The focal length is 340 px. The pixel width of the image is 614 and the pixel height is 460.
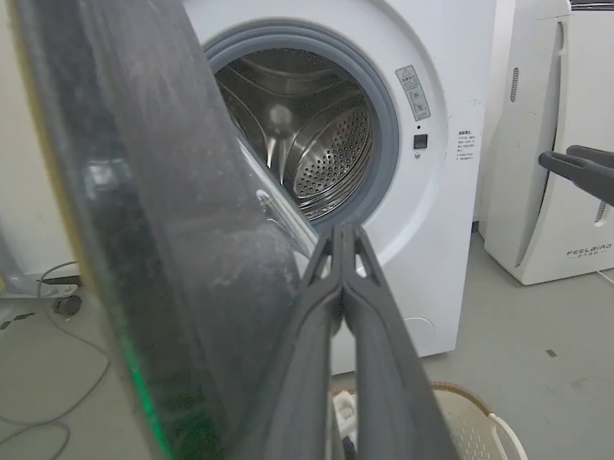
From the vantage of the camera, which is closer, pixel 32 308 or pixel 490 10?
pixel 490 10

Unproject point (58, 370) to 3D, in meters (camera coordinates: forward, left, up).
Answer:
(0.851, 0.574, -0.324)

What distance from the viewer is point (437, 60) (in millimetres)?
437

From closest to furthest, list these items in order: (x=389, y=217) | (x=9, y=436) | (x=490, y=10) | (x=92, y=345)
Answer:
(x=490, y=10) < (x=389, y=217) < (x=9, y=436) < (x=92, y=345)

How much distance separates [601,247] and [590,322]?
0.234 m

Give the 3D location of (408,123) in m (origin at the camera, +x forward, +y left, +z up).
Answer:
(0.494, -0.152, 0.161)

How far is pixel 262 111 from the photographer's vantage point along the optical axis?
0.825 meters

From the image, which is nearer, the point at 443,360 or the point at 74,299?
the point at 443,360

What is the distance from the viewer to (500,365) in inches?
26.97

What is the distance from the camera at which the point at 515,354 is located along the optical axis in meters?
0.704

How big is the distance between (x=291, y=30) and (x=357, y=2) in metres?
0.093

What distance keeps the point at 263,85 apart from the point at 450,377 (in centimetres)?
76.2

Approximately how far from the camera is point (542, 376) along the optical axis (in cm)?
64.3

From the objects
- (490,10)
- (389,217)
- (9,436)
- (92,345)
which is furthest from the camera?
(92,345)

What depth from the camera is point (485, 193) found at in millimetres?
1057

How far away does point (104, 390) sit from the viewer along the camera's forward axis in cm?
77.7

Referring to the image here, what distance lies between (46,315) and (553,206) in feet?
4.609

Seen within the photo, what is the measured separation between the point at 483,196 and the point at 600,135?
0.426 metres

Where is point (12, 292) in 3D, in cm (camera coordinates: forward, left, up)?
(105.3, 84.1, -18.0)

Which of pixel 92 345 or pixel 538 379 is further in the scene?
pixel 92 345

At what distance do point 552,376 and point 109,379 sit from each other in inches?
37.07

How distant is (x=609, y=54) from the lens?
22.78 inches

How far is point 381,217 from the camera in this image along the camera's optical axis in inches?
22.01
